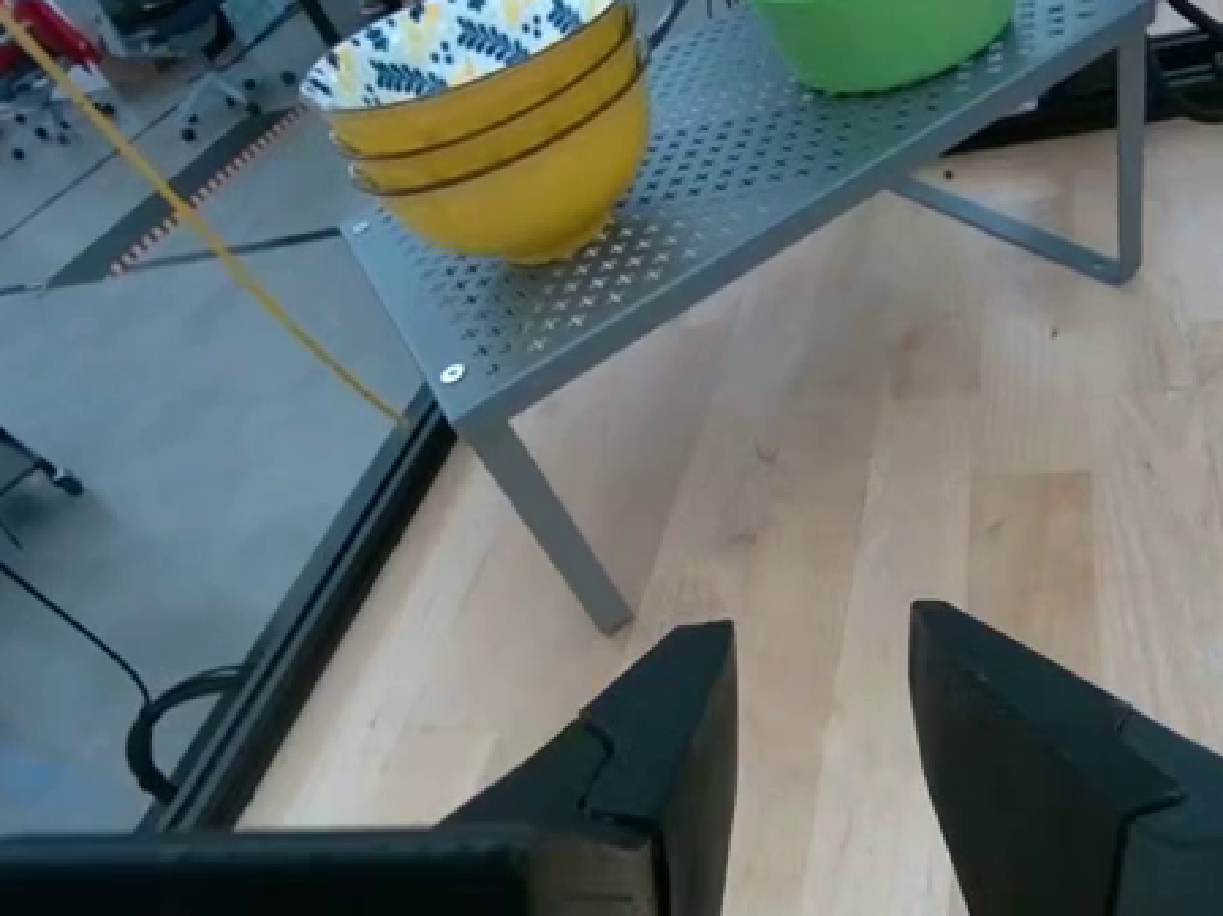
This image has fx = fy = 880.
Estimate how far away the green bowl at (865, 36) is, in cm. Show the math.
Real span ≈ 8.5 cm
Edges: (773, 36), (993, 36)
Apparent span = 993 − 773 = 220 px
Depth = focal length × real span ÷ apparent span = 880 × 8.5 ÷ 220 = 34.0 cm
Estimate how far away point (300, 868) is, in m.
0.04
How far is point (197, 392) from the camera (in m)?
2.42
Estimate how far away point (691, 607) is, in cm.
37.9
